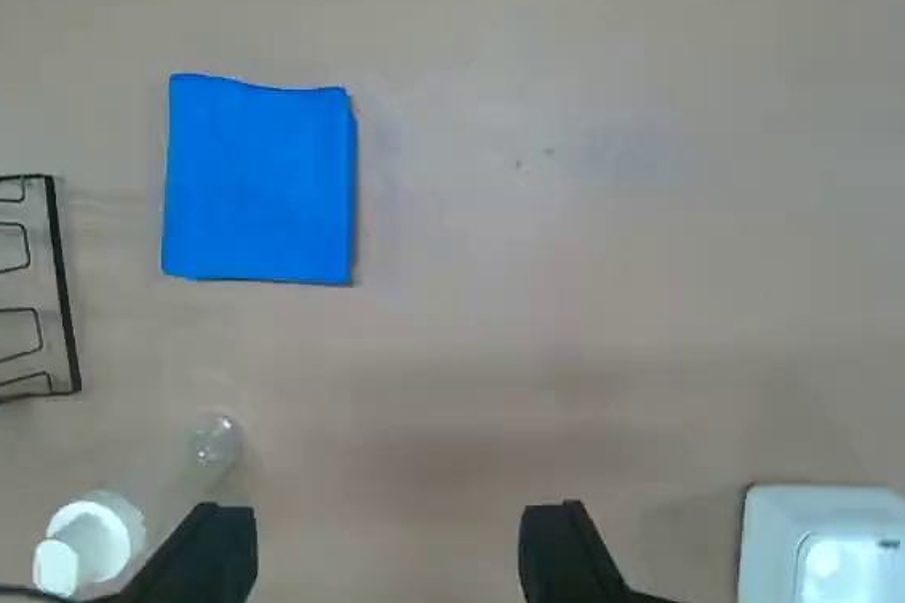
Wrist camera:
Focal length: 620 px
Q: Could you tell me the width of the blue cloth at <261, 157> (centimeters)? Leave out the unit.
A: 17.6
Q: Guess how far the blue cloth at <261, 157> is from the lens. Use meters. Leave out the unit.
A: 0.578
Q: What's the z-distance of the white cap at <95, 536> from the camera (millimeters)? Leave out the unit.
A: 427
